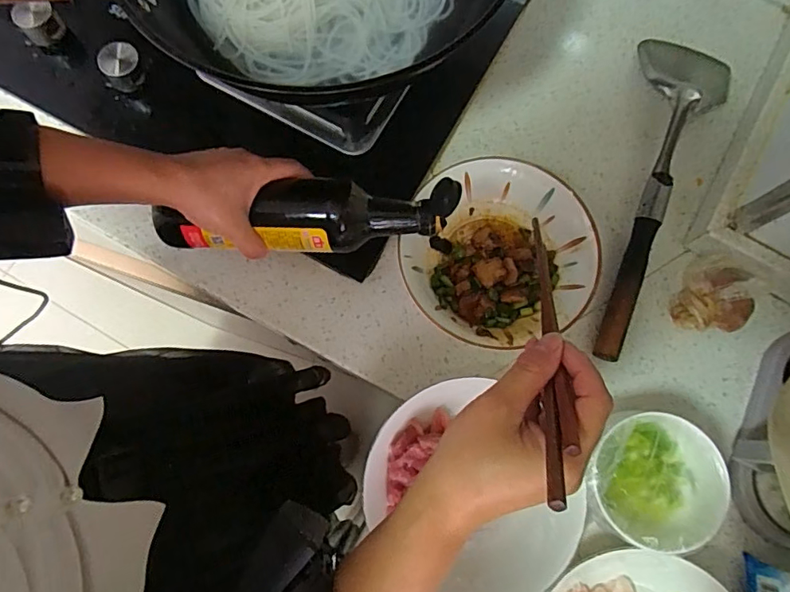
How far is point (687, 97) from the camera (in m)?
0.479
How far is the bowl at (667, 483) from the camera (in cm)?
42.7
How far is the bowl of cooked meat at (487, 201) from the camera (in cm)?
47.6
